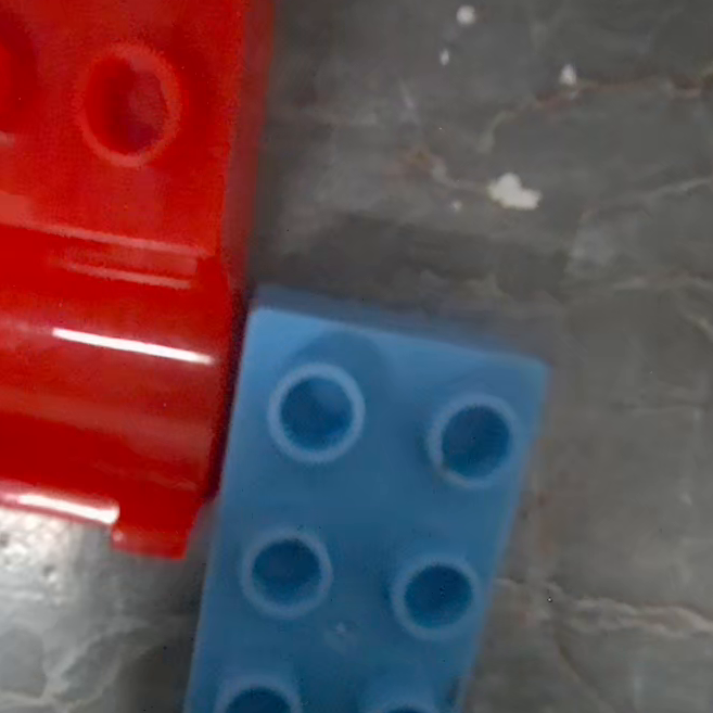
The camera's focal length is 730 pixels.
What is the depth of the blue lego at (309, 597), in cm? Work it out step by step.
Physical size ~ 3.1 cm
Edge pixels: (207, 576), (478, 634)
Apparent size = sqrt((478 - 207)**2 + (634 - 576)**2) = 277 px
Distance from the camera = focal length * physical size / apparent size = 730 * 3.1 / 277 = 8.2 cm
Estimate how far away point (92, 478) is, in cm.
7.9
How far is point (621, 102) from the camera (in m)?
0.087
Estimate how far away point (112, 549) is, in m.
0.097
